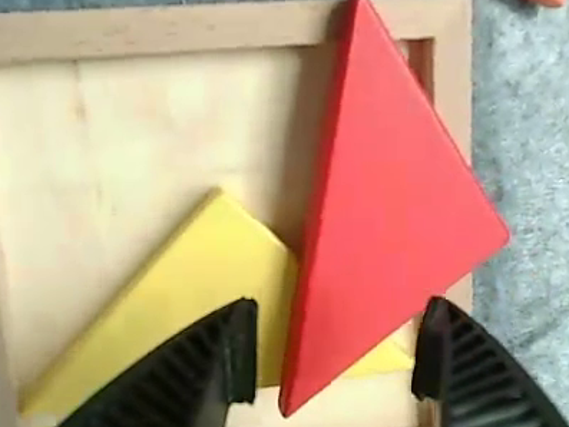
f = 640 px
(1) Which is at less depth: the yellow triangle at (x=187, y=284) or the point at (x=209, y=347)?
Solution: The point at (x=209, y=347).
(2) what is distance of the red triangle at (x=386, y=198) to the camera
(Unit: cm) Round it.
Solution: Around 15 cm.
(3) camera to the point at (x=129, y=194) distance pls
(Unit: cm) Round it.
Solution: Around 15 cm.
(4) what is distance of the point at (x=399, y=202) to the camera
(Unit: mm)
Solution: Around 147 mm.
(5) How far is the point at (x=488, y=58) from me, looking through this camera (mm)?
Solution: Around 160 mm.
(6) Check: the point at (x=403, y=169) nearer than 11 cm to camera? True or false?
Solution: False.
